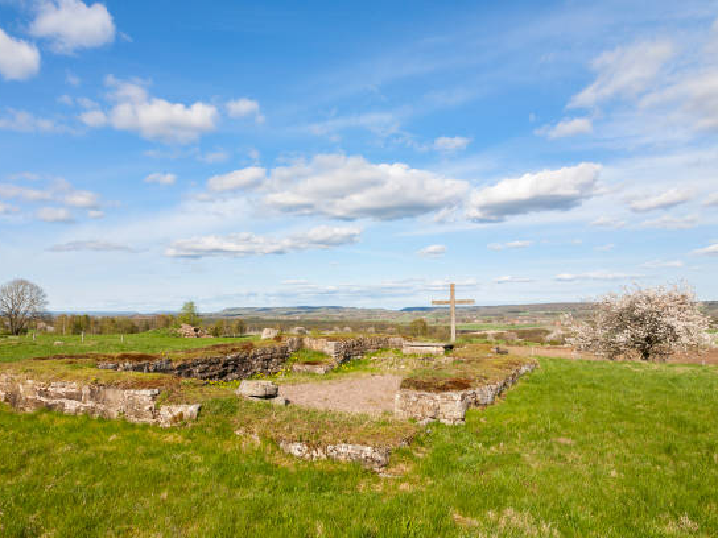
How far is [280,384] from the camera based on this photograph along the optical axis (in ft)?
51.5

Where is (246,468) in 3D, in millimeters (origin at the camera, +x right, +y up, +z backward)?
(-1996, -3529, -6312)

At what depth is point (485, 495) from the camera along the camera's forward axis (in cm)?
573

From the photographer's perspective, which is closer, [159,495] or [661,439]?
[159,495]

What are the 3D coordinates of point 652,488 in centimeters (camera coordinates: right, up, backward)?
(469, -354, -609)

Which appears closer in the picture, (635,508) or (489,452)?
(635,508)

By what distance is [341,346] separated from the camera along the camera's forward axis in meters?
21.9

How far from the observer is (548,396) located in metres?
12.5

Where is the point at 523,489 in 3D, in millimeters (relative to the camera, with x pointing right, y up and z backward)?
(2606, -3551, -5966)

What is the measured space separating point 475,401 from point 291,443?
640cm

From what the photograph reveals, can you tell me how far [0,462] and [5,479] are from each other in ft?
2.46

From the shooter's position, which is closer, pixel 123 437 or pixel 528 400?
pixel 123 437

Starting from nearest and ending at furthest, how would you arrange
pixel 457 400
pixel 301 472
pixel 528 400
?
pixel 301 472 < pixel 457 400 < pixel 528 400

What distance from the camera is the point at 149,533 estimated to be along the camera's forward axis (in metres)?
4.39

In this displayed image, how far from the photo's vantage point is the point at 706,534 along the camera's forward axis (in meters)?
4.91

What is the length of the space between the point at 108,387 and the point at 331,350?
43.7 ft

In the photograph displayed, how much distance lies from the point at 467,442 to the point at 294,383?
958 cm

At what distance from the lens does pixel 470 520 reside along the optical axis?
5039mm

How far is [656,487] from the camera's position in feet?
20.1

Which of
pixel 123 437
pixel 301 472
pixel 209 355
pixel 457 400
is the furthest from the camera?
pixel 209 355

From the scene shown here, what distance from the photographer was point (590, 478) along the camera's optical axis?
6.53 m

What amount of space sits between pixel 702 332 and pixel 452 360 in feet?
63.7

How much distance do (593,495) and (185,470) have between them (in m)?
6.62
